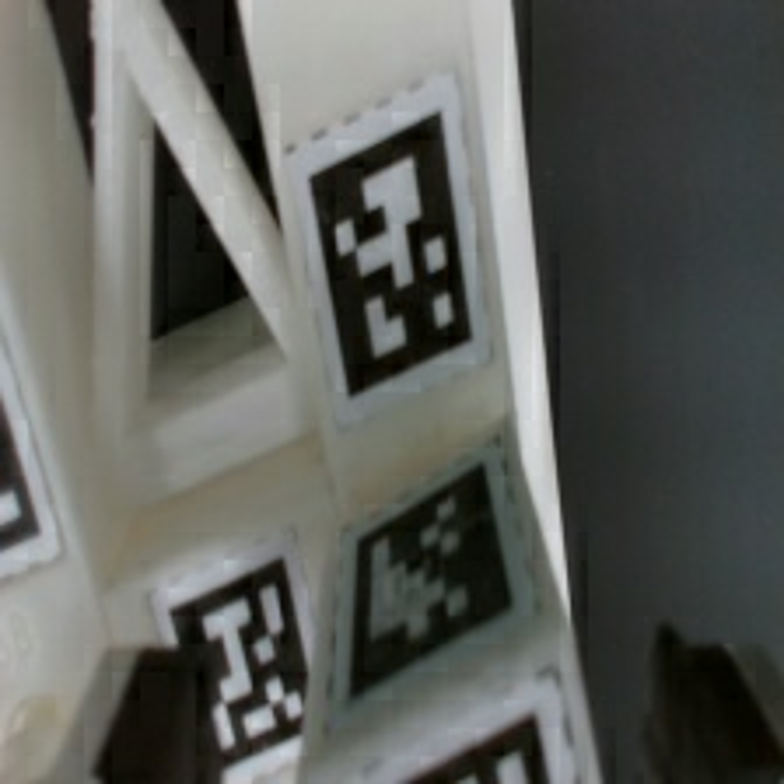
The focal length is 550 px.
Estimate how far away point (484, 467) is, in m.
0.083
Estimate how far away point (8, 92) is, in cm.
8.9
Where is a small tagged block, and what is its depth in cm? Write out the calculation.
Pixel: (386, 204)
Opposite edges: (310, 263), (475, 235)
Size in pixels = √((475 − 310)² + (263 − 235)²) = 167 px
Physical size ≈ 2.6 cm
Depth = focal length × physical size / size in pixels = 550 × 2.6 / 167 = 8.6 cm
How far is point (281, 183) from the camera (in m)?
0.083
